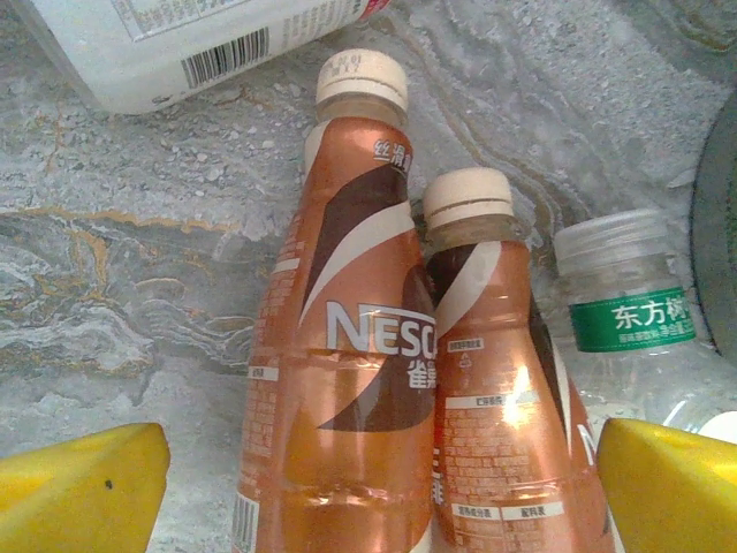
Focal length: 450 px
**Question:** move needed by the fingertips to reach the bottle located at (336, 480), gripper frame
Report lengths in millimetres. Format: JSON Count right and down and forward as positive.
**Answer:** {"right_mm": -11, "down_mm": 22, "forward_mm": 10}

